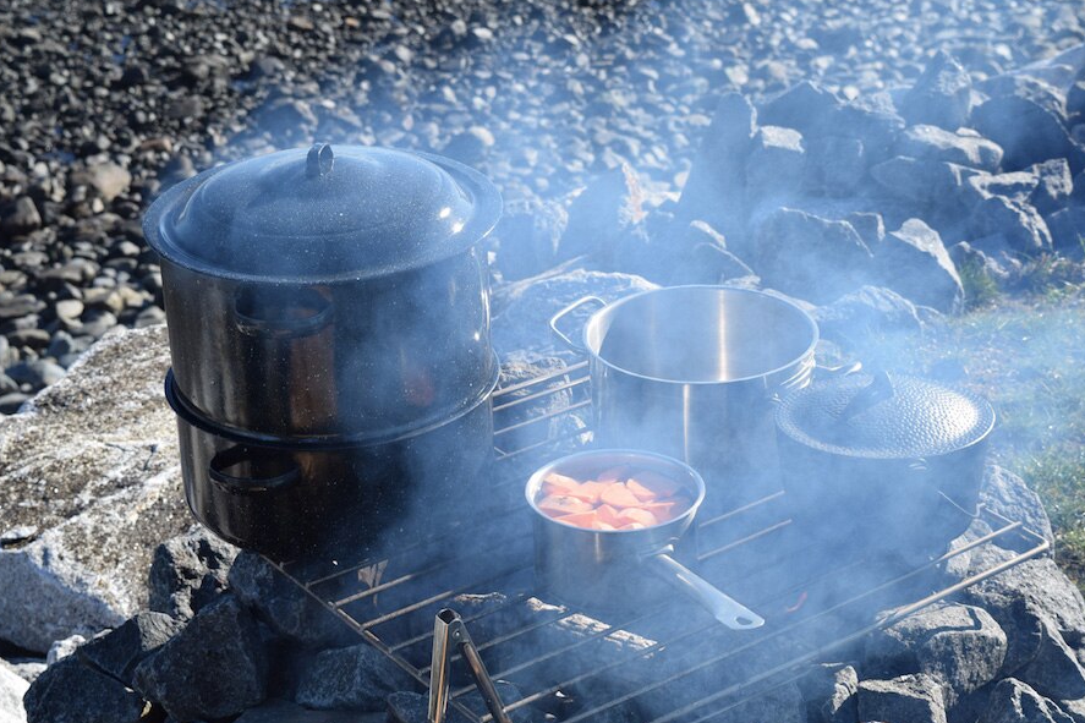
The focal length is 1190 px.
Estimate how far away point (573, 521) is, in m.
3.145
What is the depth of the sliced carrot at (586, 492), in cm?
329.7
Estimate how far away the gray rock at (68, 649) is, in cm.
406.6
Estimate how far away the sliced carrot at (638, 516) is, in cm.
315.4
